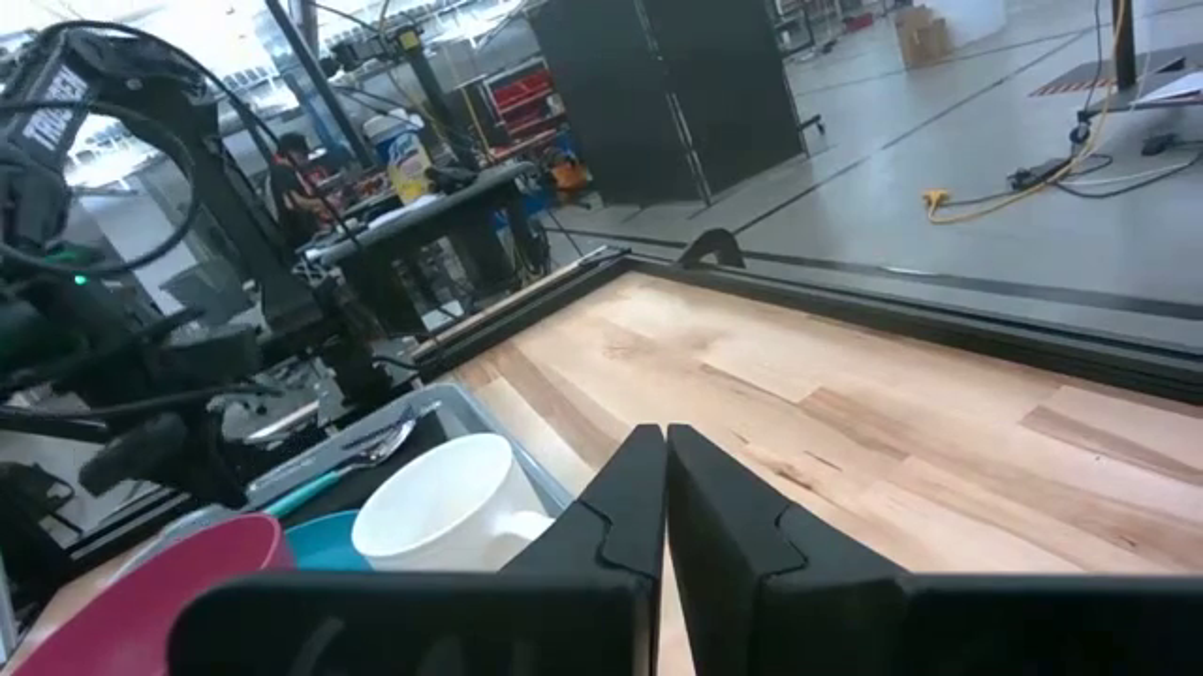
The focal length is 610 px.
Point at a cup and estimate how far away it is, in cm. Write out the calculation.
Pixel: (453, 515)
Edge pixels: (368, 563), (525, 475)
Apparent size = √((525 − 368)² + (563 − 475)²) = 180 px
Actual size ≈ 7.9 cm
Depth = focal length × actual size / apparent size = 610 × 7.9 / 180 = 26.8 cm
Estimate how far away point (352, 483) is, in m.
0.57
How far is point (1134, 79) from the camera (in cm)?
274.7
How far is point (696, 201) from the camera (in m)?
3.75
